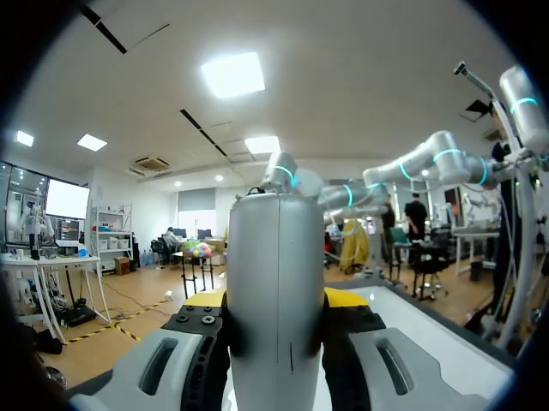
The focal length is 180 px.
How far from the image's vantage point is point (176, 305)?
76.95 inches

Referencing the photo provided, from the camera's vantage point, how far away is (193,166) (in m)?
3.996

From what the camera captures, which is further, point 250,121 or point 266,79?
point 250,121

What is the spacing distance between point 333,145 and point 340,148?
203 millimetres

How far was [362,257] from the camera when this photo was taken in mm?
3331

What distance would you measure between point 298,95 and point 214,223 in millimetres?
4219

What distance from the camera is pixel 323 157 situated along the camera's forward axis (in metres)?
3.963

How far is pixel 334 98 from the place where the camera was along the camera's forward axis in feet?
6.551

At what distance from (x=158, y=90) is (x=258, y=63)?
1224 mm

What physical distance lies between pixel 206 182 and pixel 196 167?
846 millimetres

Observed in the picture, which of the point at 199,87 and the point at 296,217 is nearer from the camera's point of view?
the point at 296,217

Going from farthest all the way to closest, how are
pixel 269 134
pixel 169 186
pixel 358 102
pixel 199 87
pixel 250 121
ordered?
pixel 169 186
pixel 269 134
pixel 250 121
pixel 358 102
pixel 199 87

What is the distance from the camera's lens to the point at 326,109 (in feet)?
7.355

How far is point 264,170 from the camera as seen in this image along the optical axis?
14.756ft

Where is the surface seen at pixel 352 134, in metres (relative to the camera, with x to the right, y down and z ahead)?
(1.340, -1.412, 2.920)

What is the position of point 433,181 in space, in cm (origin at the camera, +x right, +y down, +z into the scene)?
(429.4, -85.8, 362.8)

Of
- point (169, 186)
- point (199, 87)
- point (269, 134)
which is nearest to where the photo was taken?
point (199, 87)

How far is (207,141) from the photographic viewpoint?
2.947 m

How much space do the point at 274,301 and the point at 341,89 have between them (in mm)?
2471

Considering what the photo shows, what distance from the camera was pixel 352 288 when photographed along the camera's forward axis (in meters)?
0.625

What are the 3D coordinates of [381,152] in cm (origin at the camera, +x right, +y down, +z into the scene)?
(236.5, -136.7, 356.1)

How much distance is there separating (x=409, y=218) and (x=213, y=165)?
4.630 metres

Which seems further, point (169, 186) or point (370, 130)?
point (169, 186)
